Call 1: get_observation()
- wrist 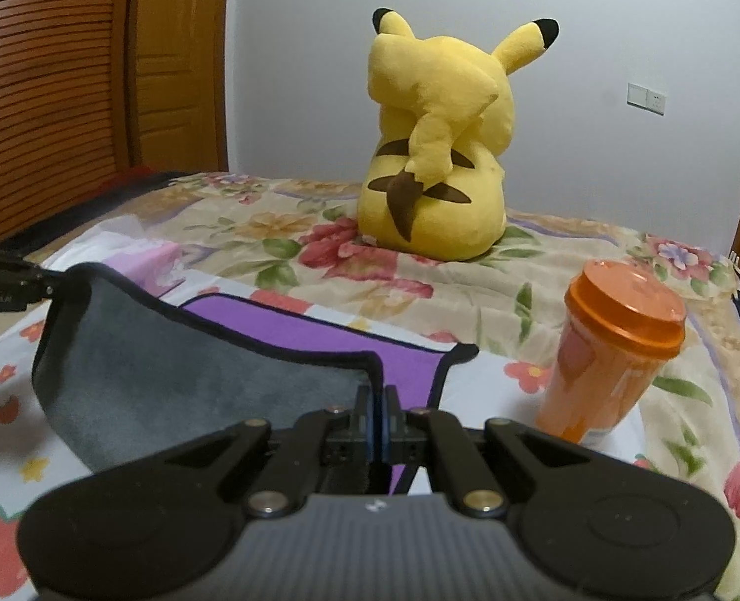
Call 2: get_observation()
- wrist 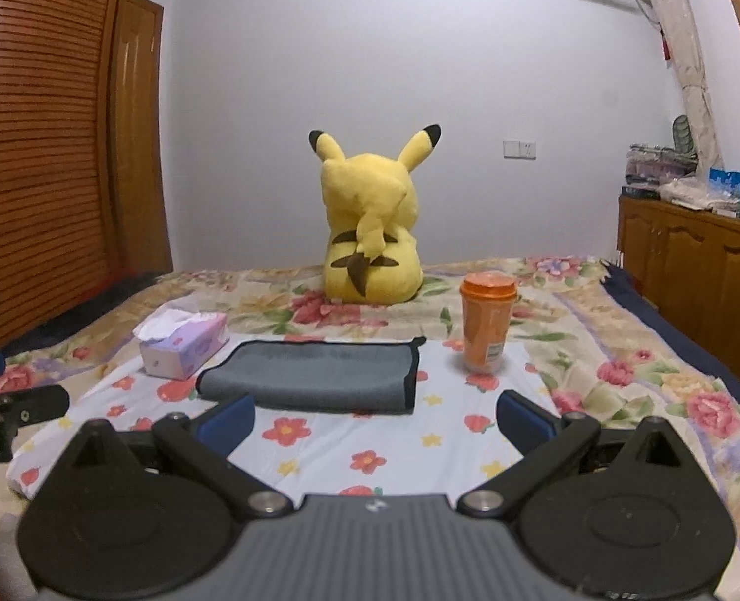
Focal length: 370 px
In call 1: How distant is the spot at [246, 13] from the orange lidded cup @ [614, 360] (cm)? about 206.0 cm
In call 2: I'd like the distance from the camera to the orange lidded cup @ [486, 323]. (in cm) about 48.1 cm
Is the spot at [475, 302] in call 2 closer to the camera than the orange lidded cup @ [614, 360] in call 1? no
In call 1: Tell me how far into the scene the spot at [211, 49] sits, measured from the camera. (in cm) about 140.8 cm
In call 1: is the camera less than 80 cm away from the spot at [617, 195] no
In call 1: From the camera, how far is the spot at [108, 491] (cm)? about 4.8 cm
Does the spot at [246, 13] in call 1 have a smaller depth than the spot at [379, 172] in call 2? no
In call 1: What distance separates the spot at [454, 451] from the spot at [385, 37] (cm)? about 55.3 cm
